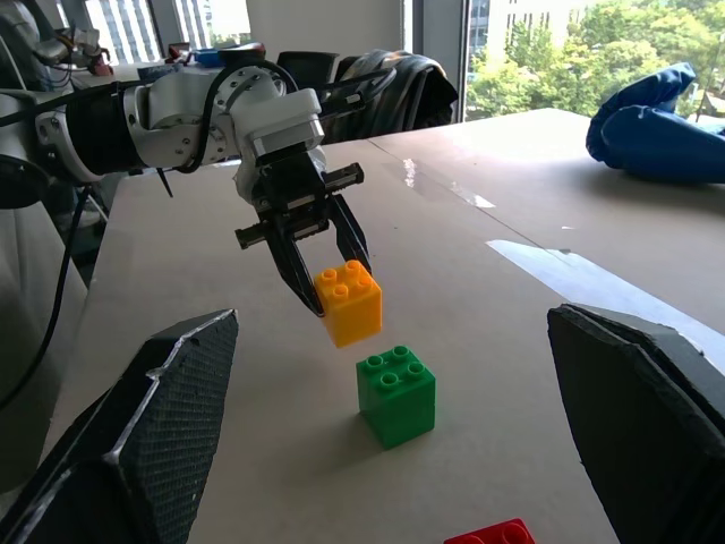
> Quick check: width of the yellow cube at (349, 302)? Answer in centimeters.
The real width of the yellow cube at (349, 302) is roughly 3.5 cm.
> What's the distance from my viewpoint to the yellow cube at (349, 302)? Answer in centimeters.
The yellow cube at (349, 302) is at a depth of 26.5 cm.
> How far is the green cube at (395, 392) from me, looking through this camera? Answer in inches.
In camera coordinates, the green cube at (395, 392) has a depth of 8.6 in.
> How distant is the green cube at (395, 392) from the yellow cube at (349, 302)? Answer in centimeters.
Measured point to point, the yellow cube at (349, 302) and the green cube at (395, 392) are 6.6 cm apart.
